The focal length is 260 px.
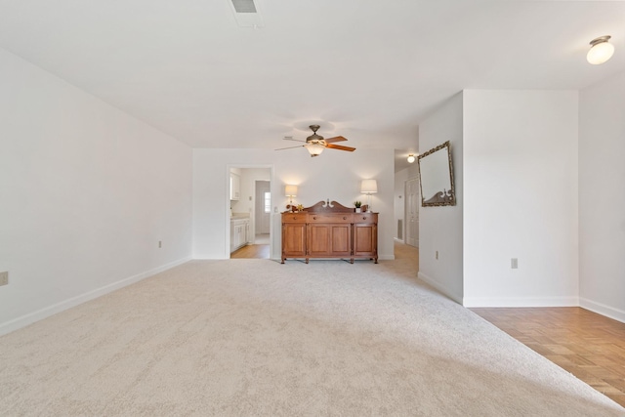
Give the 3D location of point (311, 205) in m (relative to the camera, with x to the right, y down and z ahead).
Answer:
(-0.03, -0.06, 5.71)

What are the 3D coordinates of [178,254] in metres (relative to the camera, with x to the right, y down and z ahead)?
(-2.58, 0.88, 5.08)

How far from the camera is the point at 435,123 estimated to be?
361 centimetres

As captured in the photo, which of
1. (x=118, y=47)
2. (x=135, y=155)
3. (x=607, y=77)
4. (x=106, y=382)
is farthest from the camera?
(x=135, y=155)

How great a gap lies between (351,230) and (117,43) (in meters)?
4.27

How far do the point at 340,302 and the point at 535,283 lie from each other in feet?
7.21

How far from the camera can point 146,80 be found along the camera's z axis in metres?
2.71

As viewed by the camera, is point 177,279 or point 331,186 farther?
point 331,186

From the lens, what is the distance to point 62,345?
200cm

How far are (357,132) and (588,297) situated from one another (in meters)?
3.57

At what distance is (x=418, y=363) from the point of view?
1.77m

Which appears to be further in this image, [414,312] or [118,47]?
[414,312]

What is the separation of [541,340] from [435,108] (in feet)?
9.00

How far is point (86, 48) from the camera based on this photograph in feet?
7.14

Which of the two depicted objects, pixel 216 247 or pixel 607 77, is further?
pixel 216 247

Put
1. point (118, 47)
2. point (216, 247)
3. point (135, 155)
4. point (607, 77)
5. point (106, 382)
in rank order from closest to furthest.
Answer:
point (106, 382) < point (118, 47) < point (607, 77) < point (135, 155) < point (216, 247)

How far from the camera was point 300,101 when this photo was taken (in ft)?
10.5

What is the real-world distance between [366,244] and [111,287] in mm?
4106

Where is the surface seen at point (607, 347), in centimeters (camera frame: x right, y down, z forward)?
(226, 106, 202)

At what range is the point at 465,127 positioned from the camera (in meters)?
2.98

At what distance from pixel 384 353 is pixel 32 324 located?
3073 millimetres

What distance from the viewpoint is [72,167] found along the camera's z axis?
2.86 m

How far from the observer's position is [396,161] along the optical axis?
7066 millimetres
